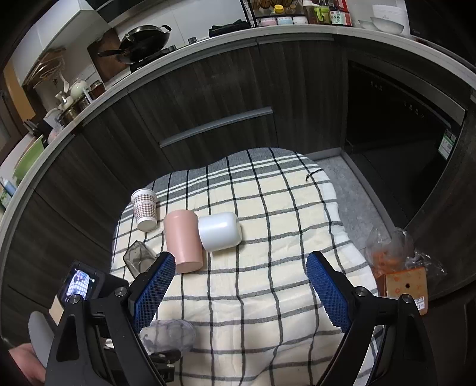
1. Measure the width of the white cup located at <219, 231> from the image. Write numbers in words.
seventy-one millimetres
2. Distance of the white cup located at <219, 231> from the lens? Write numbers in words.
three hundred three millimetres
3. Camera distance of the checked cloth located at <260, 321>? Write numbers in words.
two hundred forty-seven millimetres
